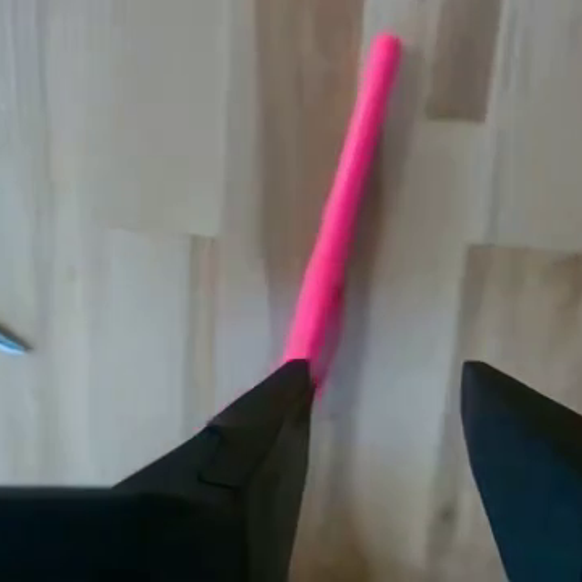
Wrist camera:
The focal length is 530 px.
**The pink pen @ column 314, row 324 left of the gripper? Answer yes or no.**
yes

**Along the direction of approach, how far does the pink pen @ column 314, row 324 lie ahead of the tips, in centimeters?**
7.6 centimeters along the approach axis.

